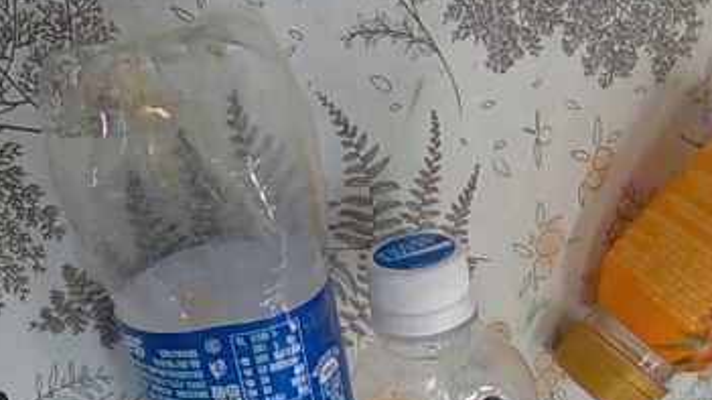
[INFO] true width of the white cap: 1.1 inches.
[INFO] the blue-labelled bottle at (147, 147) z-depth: 8.3 inches.
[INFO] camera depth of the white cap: 8.8 inches.
